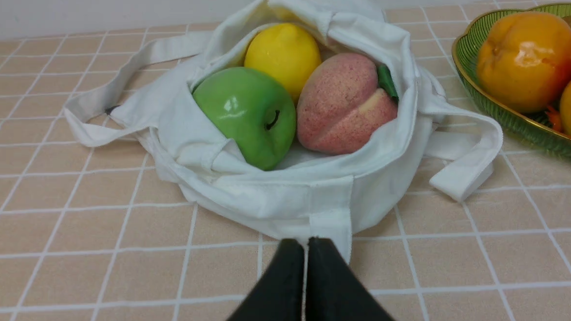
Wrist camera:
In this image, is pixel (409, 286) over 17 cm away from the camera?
Yes.

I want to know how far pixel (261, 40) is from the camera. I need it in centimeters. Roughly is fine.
About 34 cm.

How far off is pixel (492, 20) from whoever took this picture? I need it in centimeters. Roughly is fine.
About 43 cm.

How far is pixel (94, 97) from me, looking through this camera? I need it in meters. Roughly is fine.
About 0.39 m.

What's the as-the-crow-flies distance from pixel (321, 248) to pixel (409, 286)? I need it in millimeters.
About 174 mm.

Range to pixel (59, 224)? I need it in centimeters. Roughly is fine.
About 30 cm.

